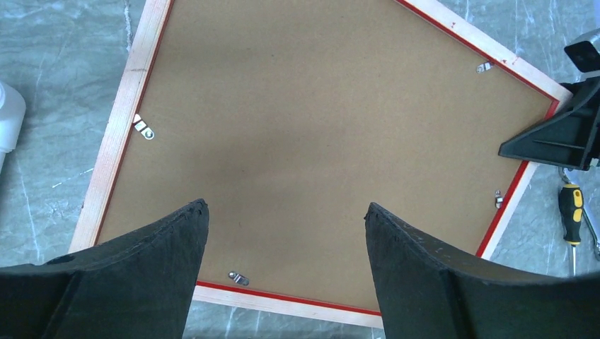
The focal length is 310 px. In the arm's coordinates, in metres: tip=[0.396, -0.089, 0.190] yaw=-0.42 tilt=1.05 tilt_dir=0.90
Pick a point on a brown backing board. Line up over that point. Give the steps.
Brown backing board: pixel (321, 109)
Going straight down, the gripper lands at: (230, 205)
Gap right in the picture ≈ 0.065 m
Gap up in the picture ≈ 0.084 m
Picture right, in the arm's axes = (cos(yaw), sin(yaw)) = (cos(-0.42), sin(-0.42)) = (0.913, -0.408)
Picture up, in the arm's axes = (-sin(yaw), cos(yaw)) = (0.408, 0.913)
Move = gap right · picture right + gap up · picture up = 0.065 · (0.913, -0.408) + 0.084 · (0.408, 0.913) = (0.094, 0.050) m
New position = tip + move = (0.396, -0.089) + (0.094, 0.050) = (0.490, -0.039) m
Length of the move = √(0.094² + 0.050²) = 0.106 m
Lined up before the move (within 0.02 m)? 0.106 ≥ 0.02, so no
